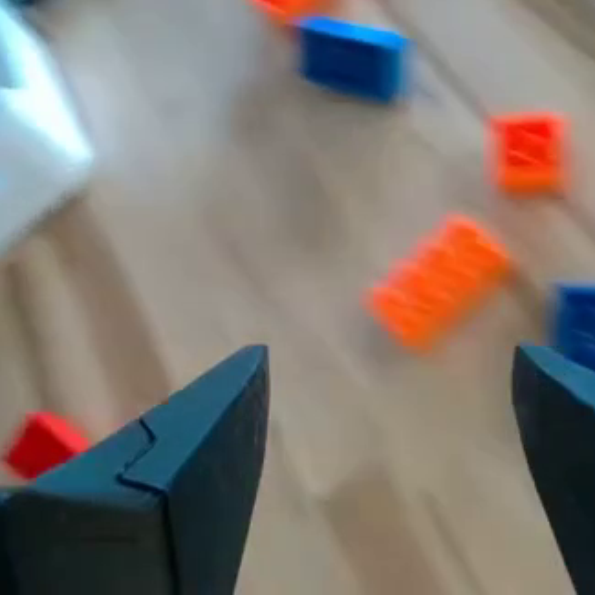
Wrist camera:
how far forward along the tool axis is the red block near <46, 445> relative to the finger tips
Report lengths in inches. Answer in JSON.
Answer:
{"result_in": 7}
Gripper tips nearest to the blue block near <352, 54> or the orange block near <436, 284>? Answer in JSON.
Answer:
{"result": "orange block"}
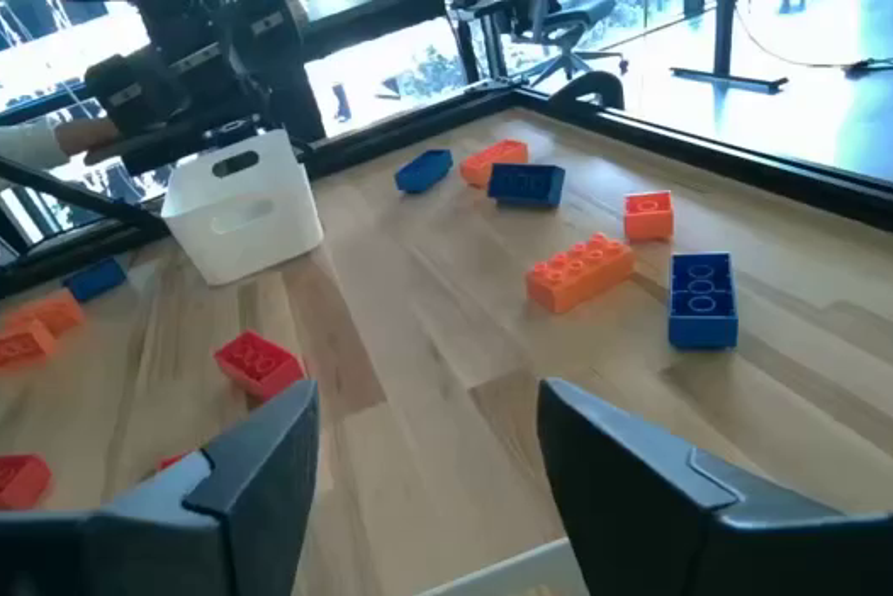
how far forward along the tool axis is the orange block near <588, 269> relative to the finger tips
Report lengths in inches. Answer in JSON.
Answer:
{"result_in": 10}
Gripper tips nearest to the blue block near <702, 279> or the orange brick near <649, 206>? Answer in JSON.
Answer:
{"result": "blue block"}
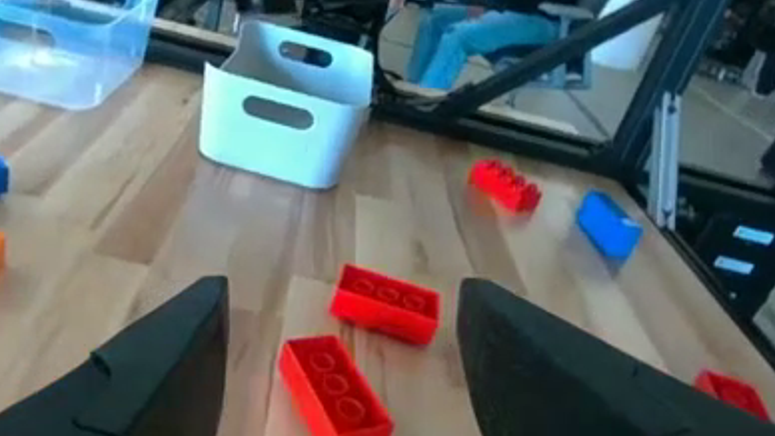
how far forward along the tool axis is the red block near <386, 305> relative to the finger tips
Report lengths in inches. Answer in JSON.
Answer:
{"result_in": 10}
